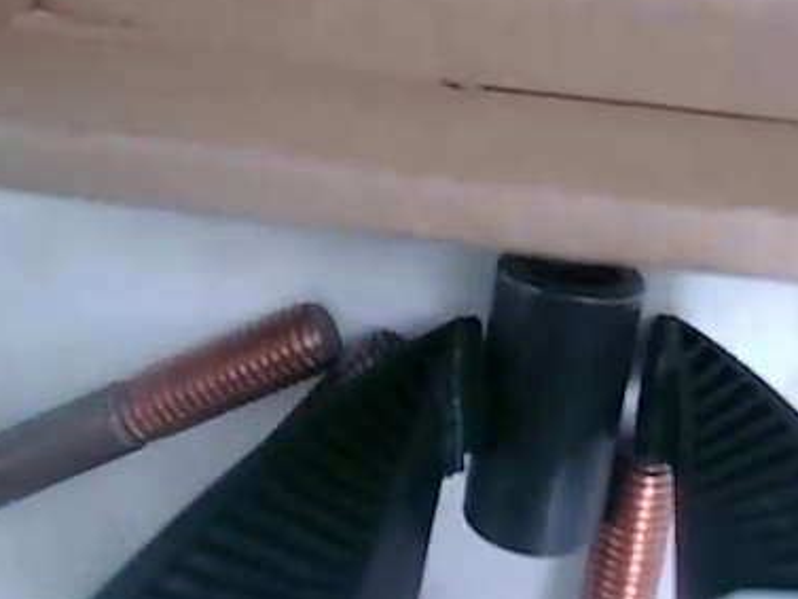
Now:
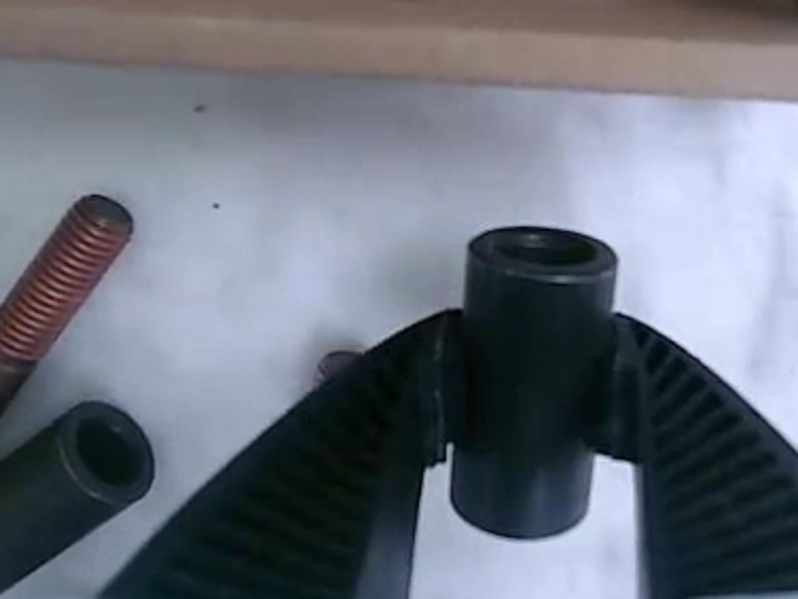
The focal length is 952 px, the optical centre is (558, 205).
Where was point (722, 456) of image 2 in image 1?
on the gripper
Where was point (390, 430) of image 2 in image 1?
on the gripper
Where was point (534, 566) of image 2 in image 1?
out of view
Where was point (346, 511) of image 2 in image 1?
on the gripper
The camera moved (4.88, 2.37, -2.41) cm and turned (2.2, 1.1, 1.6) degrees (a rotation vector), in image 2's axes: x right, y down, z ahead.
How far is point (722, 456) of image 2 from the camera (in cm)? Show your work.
Same point in image 1: it moves with the camera, so can't triangulate
Estimated depth ≈ 10.1 cm
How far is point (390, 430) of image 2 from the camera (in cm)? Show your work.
Same point in image 1: it moves with the camera, so can't triangulate
Estimated depth ≈ 10.4 cm
